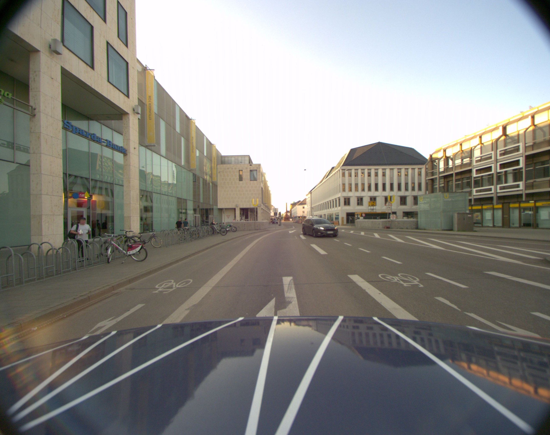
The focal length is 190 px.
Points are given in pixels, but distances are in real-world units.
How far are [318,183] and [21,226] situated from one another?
72.1 metres

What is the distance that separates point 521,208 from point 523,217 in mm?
2405

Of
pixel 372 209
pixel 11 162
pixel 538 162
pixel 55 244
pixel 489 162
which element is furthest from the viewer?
pixel 372 209

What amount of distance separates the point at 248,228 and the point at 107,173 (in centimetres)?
1534

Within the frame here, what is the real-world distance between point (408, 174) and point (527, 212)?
78.4ft

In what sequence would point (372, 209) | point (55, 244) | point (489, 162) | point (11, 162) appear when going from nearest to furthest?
point (55, 244), point (11, 162), point (489, 162), point (372, 209)

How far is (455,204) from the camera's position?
20284 millimetres

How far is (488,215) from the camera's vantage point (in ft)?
82.4

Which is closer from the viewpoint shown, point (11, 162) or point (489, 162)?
point (11, 162)

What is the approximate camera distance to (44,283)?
17.5ft

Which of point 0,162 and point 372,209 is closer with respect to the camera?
point 0,162

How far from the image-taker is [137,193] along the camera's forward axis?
1433 cm

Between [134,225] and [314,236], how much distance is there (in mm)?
13199

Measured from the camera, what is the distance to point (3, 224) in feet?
31.9

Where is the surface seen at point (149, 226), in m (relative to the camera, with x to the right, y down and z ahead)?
(-19.87, 1.09, 30.22)

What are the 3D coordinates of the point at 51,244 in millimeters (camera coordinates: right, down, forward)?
(-10365, 1146, 8932)

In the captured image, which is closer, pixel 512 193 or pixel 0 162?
pixel 0 162

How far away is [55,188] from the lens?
9092 millimetres

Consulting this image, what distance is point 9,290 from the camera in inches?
176

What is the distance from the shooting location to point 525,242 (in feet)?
39.1

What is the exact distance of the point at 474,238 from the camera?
1381 cm

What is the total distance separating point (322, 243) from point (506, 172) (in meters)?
28.2

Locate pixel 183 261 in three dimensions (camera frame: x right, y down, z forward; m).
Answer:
(-3.68, 1.64, 7.63)
